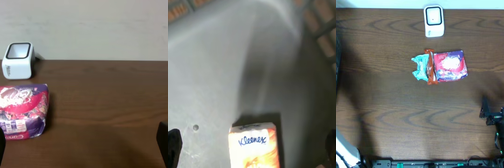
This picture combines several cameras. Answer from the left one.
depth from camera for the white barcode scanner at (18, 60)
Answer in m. approximately 0.452 m
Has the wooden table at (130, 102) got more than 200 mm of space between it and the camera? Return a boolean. true
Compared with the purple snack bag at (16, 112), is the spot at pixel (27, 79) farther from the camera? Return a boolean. true
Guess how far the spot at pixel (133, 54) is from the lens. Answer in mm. approximately 602 mm
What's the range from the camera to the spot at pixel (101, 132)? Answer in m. approximately 0.305 m
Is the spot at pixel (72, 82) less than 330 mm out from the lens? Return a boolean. false
